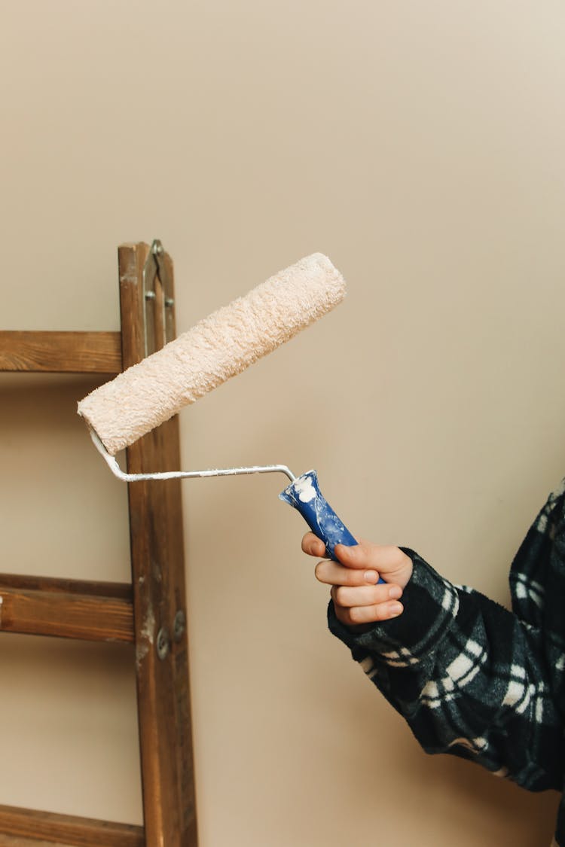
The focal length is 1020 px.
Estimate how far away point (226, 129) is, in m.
1.134
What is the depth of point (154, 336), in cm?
109.3
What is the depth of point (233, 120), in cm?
113.1
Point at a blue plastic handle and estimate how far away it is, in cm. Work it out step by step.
Position in the image: (318, 513)
Edges: (294, 480), (380, 582)
Apparent size = sqrt((380 - 294)**2 + (582 - 480)**2) = 133 px
Real size ~ 11.1 cm
Depth = focal length * real size / apparent size = 1020 * 11.1 / 133 = 85.1 cm
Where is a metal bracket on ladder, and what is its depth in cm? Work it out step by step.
Position in the image: (157, 300)
Edges: (157, 238), (157, 349)
Apparent size = 349 - 238 = 111 px
Real size ~ 12.0 cm
Depth = focal length * real size / apparent size = 1020 * 12.0 / 111 = 110.3 cm
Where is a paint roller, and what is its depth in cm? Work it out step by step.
Position in the image: (218, 365)
Edges: (111, 467), (345, 284)
Apparent size = sqrt((345 - 111)**2 + (467 - 284)**2) = 297 px
Real size ~ 24.6 cm
Depth = focal length * real size / apparent size = 1020 * 24.6 / 297 = 84.5 cm
